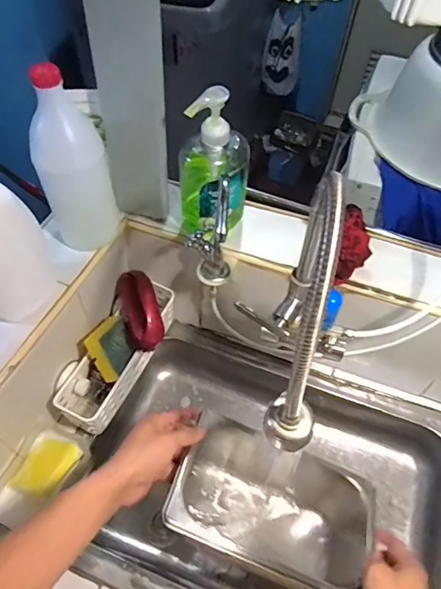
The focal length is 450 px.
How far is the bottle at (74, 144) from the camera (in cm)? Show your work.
Edge pixels: (33, 65), (104, 245)
True size ≈ 24.4 cm
Size in pixels = √((104 − 33)² + (245 − 65)²) = 193 px
Depth = focal length × true size ÷ size in pixels = 450 × 24.4 ÷ 193 = 56.9 cm
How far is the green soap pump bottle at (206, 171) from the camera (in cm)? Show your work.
Edge pixels: (210, 86), (209, 239)
True size ≈ 20.1 cm
Size in pixels = √((210 − 209)² + (239 − 86)²) = 153 px
Depth = focal length × true size ÷ size in pixels = 450 × 20.1 ÷ 153 = 59.1 cm
